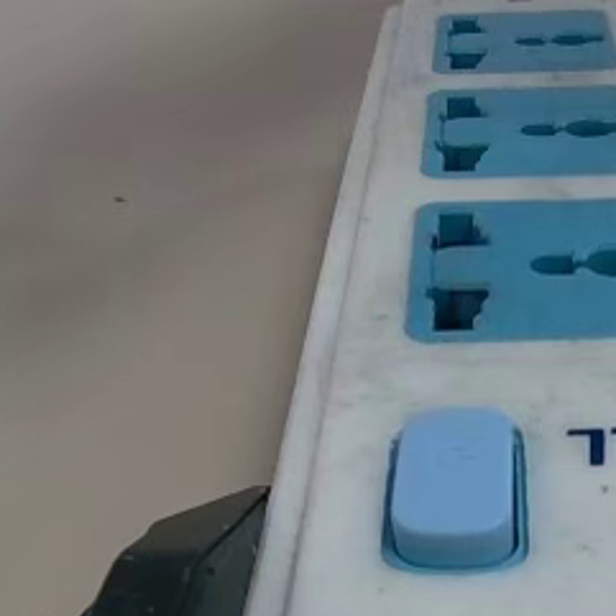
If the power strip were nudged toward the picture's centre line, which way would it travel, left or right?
left
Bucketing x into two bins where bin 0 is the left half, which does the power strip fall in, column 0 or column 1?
column 1
